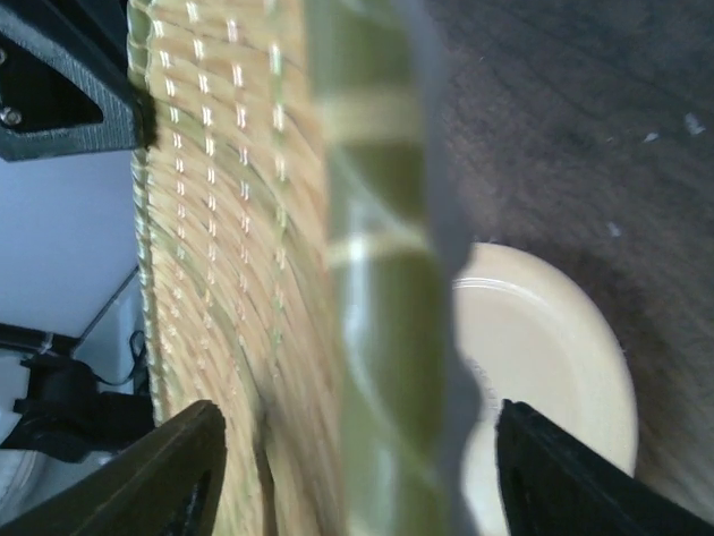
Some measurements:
[INFO] the point at <629, 117> distance from viewpoint: 27.2 centimetres.
[INFO] estimated depth of the point at <551, 134>: 30.4 centimetres.
[INFO] the point at <629, 214> depth (from camera): 25.3 centimetres.
